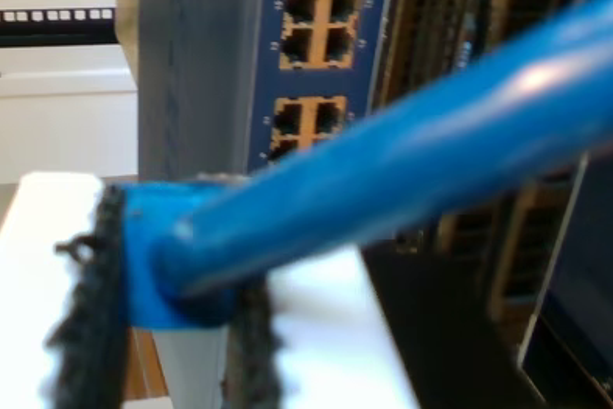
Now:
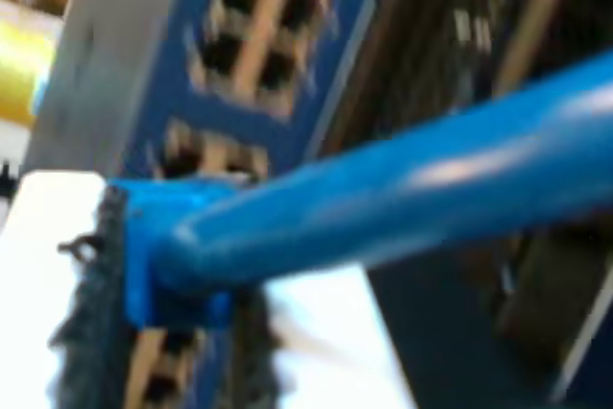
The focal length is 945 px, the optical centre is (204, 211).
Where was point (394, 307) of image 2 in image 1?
on the gripper
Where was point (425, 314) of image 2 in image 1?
on the gripper
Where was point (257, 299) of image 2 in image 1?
on the gripper
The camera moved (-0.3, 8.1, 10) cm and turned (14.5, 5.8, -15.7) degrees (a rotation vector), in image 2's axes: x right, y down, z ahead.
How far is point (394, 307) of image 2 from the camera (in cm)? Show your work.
In image 1: it moves with the camera, so can't triangulate
Estimated depth ≈ 8.3 cm
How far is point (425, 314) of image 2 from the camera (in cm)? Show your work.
In image 1: it moves with the camera, so can't triangulate
Estimated depth ≈ 8.2 cm
